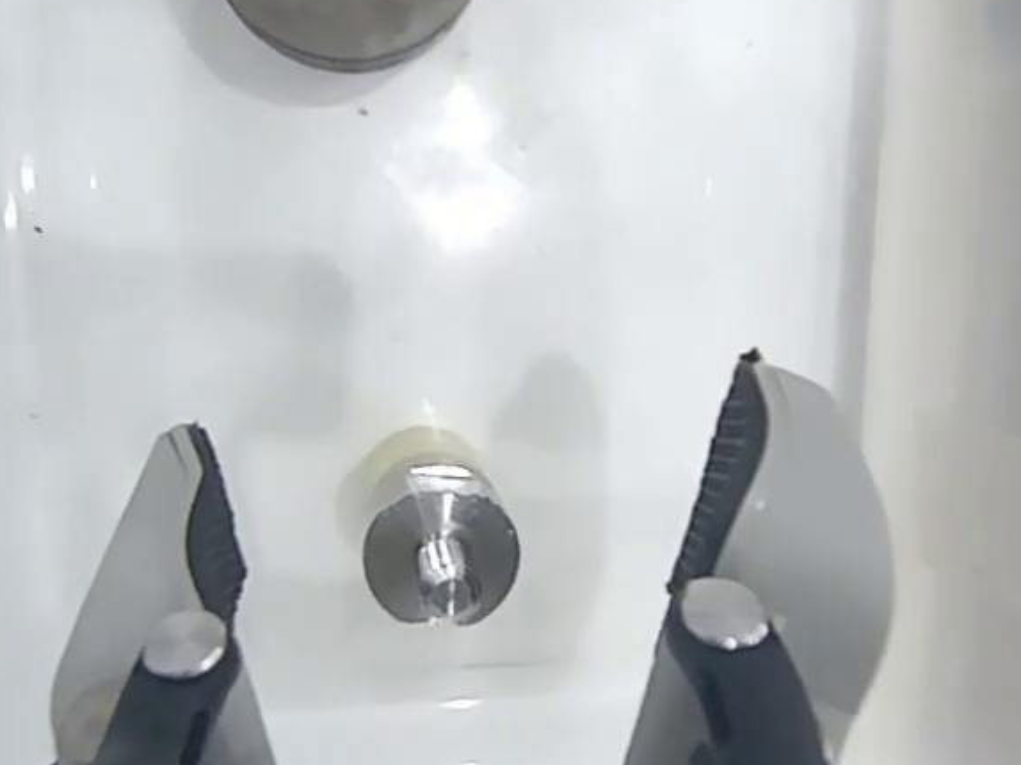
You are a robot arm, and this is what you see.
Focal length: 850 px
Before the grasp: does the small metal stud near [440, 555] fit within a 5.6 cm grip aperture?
Yes.
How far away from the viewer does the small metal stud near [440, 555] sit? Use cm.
13.1 cm.
